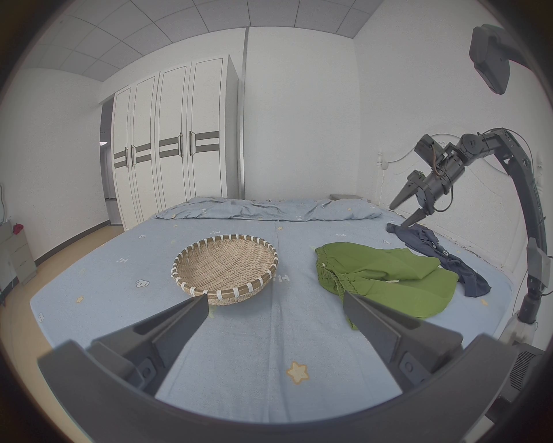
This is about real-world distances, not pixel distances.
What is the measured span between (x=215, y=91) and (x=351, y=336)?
1806 millimetres

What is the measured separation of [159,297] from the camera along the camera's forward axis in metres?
0.293

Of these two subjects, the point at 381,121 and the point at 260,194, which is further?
the point at 260,194

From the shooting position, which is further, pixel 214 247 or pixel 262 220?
pixel 262 220

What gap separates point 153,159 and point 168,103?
60.6 centimetres

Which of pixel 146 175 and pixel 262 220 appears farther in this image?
pixel 146 175

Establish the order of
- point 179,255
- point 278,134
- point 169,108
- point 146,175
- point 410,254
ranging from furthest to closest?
point 278,134 > point 146,175 > point 169,108 > point 410,254 > point 179,255

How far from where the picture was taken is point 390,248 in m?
0.549

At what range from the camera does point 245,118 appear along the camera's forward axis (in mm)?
1603

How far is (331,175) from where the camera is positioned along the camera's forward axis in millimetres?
1852

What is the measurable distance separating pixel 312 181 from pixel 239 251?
162.9 cm

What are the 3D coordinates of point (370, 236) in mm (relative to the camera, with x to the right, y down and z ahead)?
(467, 73, 669)

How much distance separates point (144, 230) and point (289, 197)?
5.207 ft

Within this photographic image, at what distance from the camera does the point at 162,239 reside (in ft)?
1.985

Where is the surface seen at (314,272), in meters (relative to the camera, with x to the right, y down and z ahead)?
(0.114, 0.153, 0.428)

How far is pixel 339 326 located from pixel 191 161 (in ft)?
5.245

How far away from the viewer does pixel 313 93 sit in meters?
1.508

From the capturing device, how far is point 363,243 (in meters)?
0.600

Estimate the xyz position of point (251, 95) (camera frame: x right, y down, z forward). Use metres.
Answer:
(-0.312, -1.571, 1.503)

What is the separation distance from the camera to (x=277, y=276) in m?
0.411

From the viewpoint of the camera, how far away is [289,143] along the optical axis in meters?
1.726

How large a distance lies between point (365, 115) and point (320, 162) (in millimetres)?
860

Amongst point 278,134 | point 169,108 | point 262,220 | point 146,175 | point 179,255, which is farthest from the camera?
point 278,134
